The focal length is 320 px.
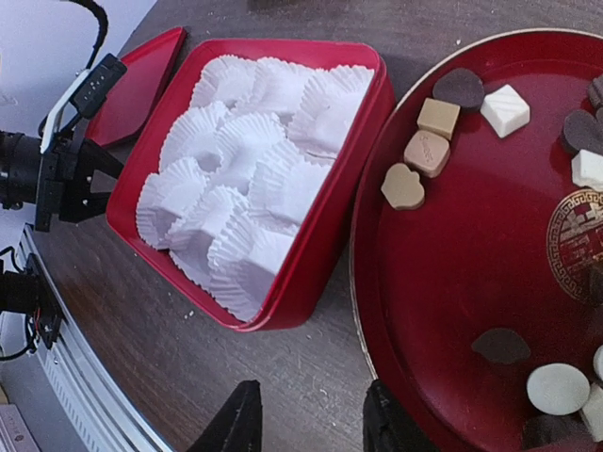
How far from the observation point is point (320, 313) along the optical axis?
200mm

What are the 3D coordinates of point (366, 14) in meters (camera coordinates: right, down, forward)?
(0.057, -0.197, 0.254)

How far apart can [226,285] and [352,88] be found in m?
0.161

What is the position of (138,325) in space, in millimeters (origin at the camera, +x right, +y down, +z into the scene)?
(-159, 97, 266)

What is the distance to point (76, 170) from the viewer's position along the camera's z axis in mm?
208

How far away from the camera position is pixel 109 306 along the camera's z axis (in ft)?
0.956

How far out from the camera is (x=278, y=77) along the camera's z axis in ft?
0.769

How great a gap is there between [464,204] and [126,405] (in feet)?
1.125

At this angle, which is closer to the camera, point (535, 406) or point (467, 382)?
point (535, 406)

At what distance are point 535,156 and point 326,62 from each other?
0.512 feet

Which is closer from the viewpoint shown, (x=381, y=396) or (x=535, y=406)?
(x=381, y=396)

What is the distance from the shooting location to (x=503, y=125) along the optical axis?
16.6cm

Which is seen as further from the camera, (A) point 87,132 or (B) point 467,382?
(A) point 87,132

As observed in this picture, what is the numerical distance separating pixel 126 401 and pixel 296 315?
0.732ft

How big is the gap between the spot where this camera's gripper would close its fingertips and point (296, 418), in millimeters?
121

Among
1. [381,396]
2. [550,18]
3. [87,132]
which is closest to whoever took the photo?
[381,396]

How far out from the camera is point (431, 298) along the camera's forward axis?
0.171 meters

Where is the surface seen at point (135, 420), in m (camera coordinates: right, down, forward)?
(-0.167, 0.192, 0.240)

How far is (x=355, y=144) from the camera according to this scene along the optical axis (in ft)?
0.535

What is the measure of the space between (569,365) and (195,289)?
0.734 feet

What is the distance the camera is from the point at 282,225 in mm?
219

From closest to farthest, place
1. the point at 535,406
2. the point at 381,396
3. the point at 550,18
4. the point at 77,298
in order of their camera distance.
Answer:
the point at 381,396 → the point at 535,406 → the point at 550,18 → the point at 77,298

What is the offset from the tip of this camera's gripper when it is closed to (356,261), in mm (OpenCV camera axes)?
(26, -34, 80)

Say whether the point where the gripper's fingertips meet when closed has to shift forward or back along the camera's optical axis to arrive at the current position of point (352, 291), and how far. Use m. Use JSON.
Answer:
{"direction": "forward", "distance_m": 0.074}

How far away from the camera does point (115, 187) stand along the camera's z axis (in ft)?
0.774

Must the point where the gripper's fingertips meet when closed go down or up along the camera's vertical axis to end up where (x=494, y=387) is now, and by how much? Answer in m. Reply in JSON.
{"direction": "down", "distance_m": 0.037}
